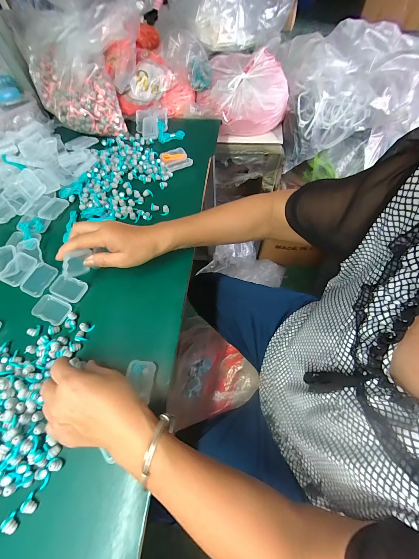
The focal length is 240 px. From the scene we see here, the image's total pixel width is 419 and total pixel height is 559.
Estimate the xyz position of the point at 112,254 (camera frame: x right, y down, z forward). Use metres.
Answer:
(-0.133, -0.034, 0.330)

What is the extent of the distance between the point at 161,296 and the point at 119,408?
178 mm

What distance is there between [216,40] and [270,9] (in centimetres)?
19.6

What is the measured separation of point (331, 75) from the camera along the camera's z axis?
65.9cm

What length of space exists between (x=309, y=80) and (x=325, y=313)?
0.678 meters

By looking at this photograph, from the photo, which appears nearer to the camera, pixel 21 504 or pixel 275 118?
pixel 21 504

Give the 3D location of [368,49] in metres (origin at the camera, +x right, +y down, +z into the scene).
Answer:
(0.436, -0.631, 0.663)

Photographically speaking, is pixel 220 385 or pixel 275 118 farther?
pixel 275 118

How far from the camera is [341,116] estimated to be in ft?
2.145

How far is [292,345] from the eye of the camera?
1.242ft

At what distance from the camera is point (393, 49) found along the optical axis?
72.9 centimetres

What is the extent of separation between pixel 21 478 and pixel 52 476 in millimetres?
32

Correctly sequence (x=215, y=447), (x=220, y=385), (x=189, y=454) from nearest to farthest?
(x=189, y=454), (x=215, y=447), (x=220, y=385)

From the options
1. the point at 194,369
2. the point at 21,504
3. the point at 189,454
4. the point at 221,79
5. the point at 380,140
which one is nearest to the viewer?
the point at 189,454

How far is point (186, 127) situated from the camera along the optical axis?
0.649 m

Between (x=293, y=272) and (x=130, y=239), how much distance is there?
3.474 ft

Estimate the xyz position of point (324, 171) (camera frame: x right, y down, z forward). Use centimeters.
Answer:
(37.1, -35.0, 78.2)

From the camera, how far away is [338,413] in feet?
0.815

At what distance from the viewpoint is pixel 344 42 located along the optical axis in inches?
25.51

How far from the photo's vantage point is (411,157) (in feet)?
0.696

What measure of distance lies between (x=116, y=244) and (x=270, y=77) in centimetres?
61.4

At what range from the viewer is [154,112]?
23.37 inches

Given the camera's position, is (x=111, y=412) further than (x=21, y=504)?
No
